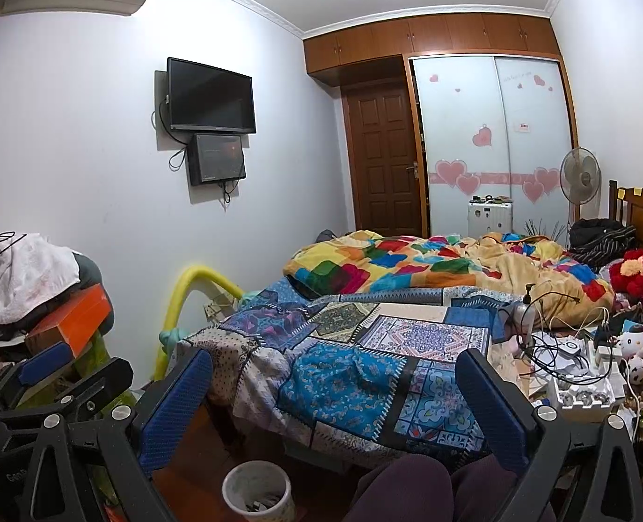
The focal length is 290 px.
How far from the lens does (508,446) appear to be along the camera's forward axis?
0.073 m

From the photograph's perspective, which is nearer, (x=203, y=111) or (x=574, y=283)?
(x=574, y=283)

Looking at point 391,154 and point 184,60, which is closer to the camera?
point 184,60

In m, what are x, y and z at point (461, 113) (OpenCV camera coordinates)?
(1.176, -1.274, 2.025)

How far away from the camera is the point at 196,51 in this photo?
50.47 inches

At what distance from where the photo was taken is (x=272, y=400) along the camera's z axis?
2.027 feet

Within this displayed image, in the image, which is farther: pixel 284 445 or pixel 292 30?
pixel 292 30

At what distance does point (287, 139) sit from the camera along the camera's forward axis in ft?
7.358

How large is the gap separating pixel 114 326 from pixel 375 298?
1119 millimetres

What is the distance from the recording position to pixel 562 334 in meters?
0.640

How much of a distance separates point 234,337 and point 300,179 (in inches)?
77.00

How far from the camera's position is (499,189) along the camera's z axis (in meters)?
2.080

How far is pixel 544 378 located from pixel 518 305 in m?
0.239

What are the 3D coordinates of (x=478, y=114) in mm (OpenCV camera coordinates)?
(1317, -1263, 1961)

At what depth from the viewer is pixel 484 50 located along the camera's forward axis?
5.565ft

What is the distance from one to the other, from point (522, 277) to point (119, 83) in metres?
1.885

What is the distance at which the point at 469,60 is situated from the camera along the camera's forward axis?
1818 mm
